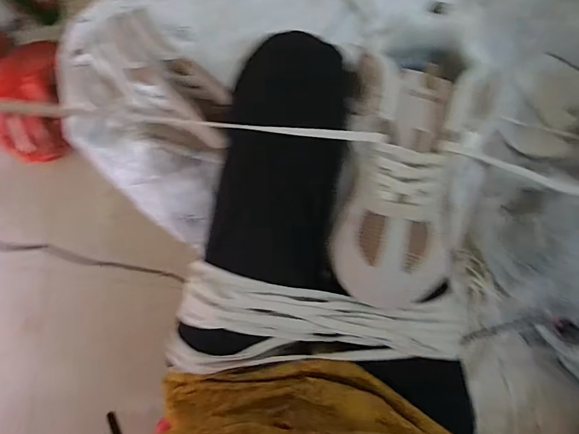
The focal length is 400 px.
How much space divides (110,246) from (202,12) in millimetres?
467

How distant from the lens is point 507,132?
75.9 cm

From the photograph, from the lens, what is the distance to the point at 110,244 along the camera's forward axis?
0.767 m

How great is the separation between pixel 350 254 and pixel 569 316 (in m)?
0.520

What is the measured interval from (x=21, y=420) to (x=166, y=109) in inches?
27.20

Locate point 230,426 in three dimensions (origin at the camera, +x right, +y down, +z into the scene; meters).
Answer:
(-0.052, 0.180, 0.342)

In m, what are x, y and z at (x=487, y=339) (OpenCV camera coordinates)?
(0.352, 0.219, 0.749)

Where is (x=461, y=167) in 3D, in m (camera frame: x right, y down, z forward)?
(0.153, -0.045, 0.372)

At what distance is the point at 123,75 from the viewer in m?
0.543

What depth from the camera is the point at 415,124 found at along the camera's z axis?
35.8cm

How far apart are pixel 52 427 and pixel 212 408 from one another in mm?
622

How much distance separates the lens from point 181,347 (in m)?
0.399

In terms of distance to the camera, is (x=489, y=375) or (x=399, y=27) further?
(x=489, y=375)

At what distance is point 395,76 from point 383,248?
0.146 meters

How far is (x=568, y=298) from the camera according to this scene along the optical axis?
0.678 metres

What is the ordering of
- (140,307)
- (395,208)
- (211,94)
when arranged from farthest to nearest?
(140,307), (211,94), (395,208)

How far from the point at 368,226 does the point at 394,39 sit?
0.182m

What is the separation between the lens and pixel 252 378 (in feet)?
1.234

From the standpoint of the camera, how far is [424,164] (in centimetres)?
35.4

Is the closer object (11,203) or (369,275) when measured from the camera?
(369,275)

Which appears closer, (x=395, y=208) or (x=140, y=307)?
(x=395, y=208)

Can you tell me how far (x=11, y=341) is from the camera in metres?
0.758

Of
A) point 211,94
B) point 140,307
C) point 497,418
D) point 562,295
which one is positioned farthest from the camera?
point 140,307
